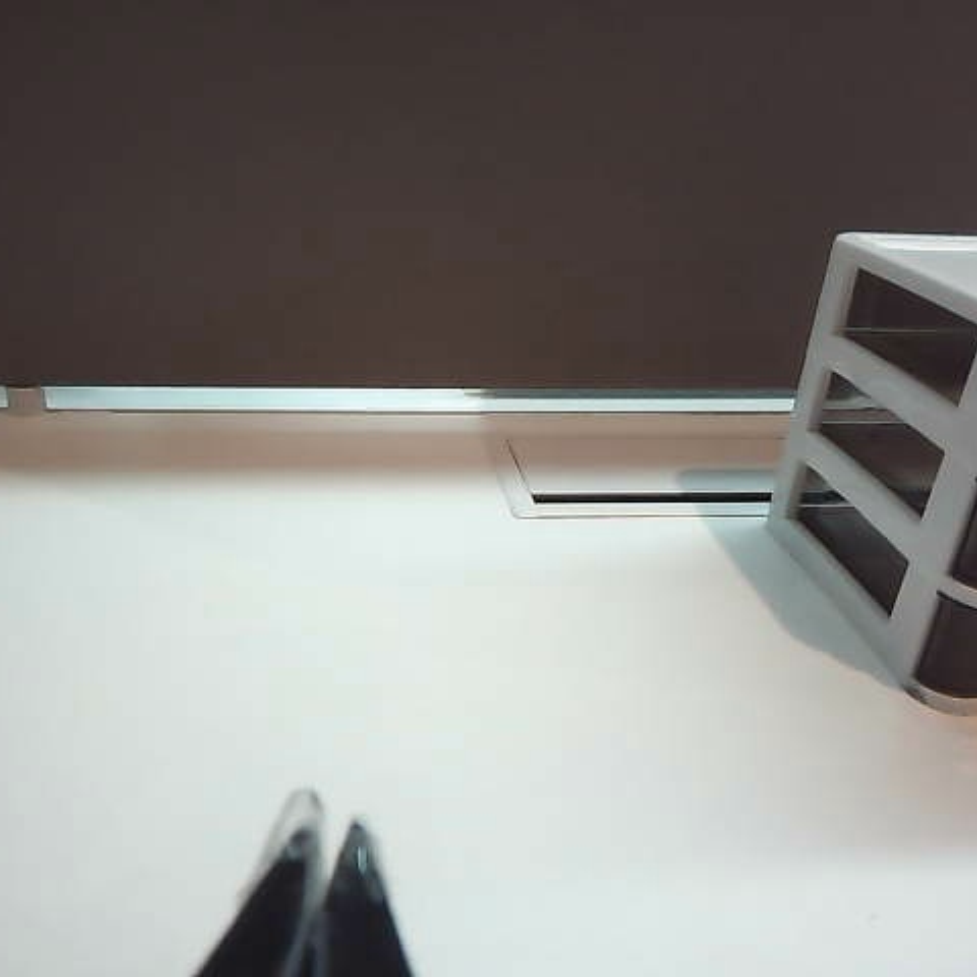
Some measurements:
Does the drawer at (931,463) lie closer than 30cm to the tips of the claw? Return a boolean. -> False
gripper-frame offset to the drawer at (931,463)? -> 22.0cm right, 9.8cm down and 28.1cm forward
